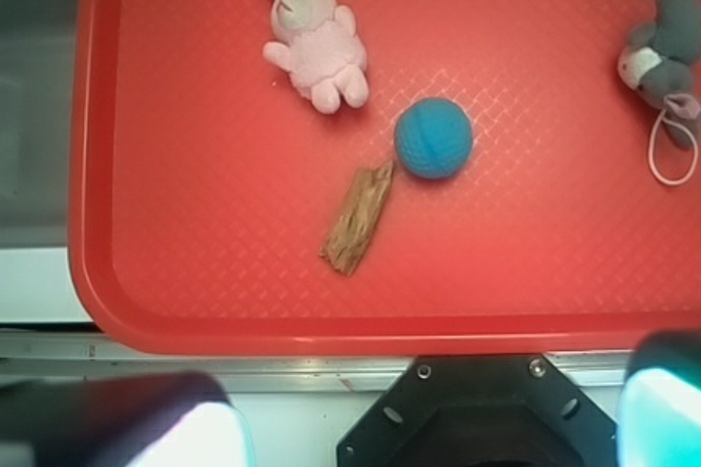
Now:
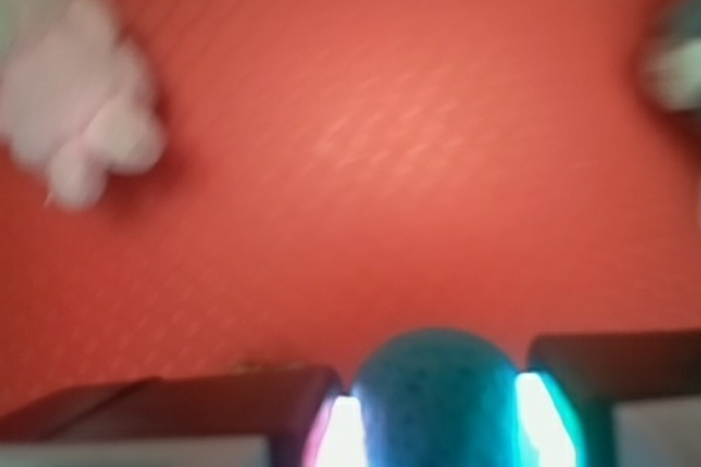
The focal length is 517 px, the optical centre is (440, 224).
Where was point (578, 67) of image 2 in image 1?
[584, 64]
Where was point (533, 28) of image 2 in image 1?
[562, 40]
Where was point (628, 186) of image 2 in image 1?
[602, 132]
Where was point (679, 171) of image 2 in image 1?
[632, 129]
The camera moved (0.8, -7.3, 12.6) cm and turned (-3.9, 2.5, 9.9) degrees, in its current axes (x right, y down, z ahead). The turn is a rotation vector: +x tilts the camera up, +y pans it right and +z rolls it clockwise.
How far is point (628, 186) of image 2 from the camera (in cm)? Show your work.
In image 1: (602, 132)
Lens distortion: small
With the camera's turn undone = (602, 132) rotated by (3.9, -2.5, -9.9) degrees = (559, 72)
Shift in y = 72 − 186 = -114 px
Pixels from centre = 72 − 224 = -152 px
Depth = (focal length × move down − pixels from centre × move ahead) / shift = (517 × (-7.3) − (-152) × 12.6) / (-114) = (-3774.1 − (-1915.2)) / (-114) = -1858.9 / (-114) = 16.3 cm
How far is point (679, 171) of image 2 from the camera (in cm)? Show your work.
In image 1: (632, 129)
Lens distortion: small
With the camera's turn undone = (632, 129) rotated by (3.9, -2.5, -9.9) degrees = (588, 64)
Shift in y = 64 − 171 = -107 px
Pixels from centre = 64 − 224 = -160 px
Depth = (focal length × move down − pixels from centre × move ahead) / shift = (517 × (-7.3) − (-160) × 12.6) / (-107) = (-3774.1 − (-2016)) / (-107) = -1758.1 / (-107) = 16.4 cm
